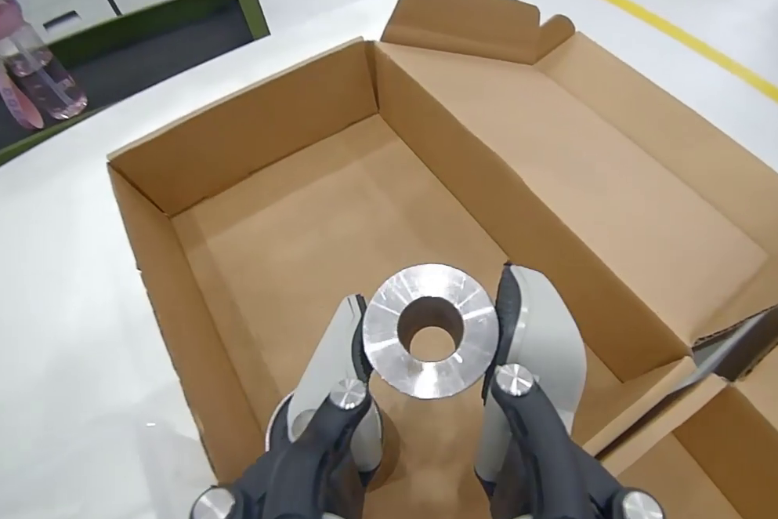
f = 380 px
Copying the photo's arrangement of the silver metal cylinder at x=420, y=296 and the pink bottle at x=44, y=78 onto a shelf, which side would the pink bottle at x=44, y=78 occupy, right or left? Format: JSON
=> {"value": "left"}
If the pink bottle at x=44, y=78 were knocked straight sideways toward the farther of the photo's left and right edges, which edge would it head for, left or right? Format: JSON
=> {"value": "right"}
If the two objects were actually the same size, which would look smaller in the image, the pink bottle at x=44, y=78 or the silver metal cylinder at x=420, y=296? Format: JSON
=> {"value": "the pink bottle"}
